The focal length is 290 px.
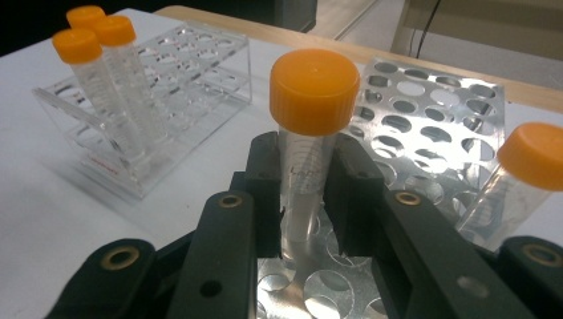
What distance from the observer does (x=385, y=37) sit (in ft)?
6.932

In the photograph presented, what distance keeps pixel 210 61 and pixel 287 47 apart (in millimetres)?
205

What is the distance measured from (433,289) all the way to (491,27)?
5.022 ft

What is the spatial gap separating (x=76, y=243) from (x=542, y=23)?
1.573 m

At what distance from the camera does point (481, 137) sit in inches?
6.74

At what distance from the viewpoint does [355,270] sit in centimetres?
11.5

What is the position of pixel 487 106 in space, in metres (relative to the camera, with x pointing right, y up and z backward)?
(0.141, 0.036, -0.194)

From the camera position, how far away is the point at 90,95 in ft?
0.565

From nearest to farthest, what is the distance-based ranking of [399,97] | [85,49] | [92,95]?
[85,49]
[92,95]
[399,97]

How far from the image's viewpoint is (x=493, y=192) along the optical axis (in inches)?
3.94

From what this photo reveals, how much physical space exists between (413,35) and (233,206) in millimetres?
1575

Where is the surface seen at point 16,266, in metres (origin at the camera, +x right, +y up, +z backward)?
(-0.173, -0.070, -0.188)

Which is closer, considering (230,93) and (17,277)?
(17,277)

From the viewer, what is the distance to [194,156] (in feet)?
0.854

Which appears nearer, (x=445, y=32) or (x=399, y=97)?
(x=399, y=97)

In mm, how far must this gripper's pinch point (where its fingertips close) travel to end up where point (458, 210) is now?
80

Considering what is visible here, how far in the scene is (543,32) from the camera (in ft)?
3.658

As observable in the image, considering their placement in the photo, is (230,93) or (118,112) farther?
(230,93)

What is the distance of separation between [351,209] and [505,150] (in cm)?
5.8

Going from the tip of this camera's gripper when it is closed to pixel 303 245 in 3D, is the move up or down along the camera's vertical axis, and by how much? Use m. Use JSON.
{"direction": "down", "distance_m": 0.026}

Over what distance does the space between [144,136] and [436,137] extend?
0.640ft

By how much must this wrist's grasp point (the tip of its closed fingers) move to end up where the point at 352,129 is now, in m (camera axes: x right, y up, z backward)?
(0.035, 0.027, -0.064)

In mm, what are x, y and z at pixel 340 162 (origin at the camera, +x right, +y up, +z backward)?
(17, -1, -83)

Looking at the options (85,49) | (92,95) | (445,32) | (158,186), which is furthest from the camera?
(445,32)

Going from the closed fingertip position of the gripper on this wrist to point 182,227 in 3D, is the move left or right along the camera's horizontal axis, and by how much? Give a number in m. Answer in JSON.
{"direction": "left", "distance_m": 0.081}

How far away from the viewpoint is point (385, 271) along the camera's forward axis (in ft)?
0.247

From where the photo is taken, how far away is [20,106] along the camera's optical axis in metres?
0.306
